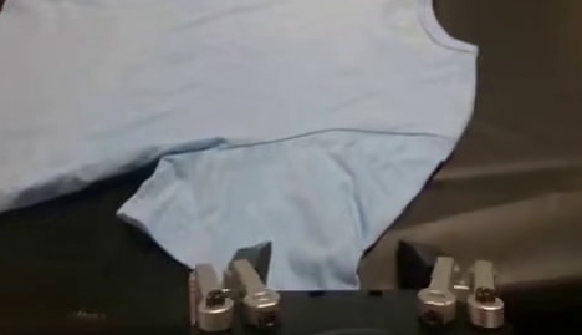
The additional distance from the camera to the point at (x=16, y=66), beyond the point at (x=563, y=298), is 252 millimeters.
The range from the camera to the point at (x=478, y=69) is 351 millimeters.
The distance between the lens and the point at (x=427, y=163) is 276 millimeters.
